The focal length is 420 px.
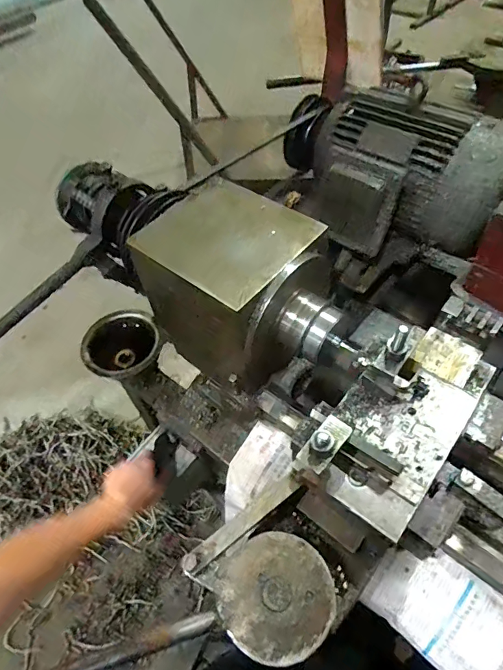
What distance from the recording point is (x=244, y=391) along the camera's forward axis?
53.9 cm

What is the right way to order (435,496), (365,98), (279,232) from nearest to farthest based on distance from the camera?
1. (435,496)
2. (279,232)
3. (365,98)

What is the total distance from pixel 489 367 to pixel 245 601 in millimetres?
384

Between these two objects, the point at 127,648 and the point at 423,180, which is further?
the point at 127,648

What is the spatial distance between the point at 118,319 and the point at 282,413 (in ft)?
1.168

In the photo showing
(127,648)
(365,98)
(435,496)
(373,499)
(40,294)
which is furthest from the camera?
(127,648)

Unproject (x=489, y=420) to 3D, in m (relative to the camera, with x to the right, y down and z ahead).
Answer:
(0.272, 0.098, 0.484)

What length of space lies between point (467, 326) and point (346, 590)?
33.5cm

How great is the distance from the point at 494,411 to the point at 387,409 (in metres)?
0.148

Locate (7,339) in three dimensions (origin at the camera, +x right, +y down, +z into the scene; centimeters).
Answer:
(-100.6, 1.7, 175.1)

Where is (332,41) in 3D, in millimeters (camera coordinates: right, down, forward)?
(159, -578, 835)

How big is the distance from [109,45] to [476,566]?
1.997 m

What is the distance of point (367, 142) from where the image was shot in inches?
25.43

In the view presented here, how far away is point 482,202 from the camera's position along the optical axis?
0.565 m

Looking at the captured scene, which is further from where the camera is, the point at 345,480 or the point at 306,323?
the point at 306,323

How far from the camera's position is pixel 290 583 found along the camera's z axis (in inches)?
14.92

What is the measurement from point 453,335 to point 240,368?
10.79 inches

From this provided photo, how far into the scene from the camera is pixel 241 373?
0.507 meters

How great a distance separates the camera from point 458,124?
0.598 meters

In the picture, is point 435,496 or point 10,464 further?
point 10,464

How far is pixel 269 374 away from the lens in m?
0.563

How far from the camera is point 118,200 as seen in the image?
57.8 cm

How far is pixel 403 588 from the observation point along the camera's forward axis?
49.6cm
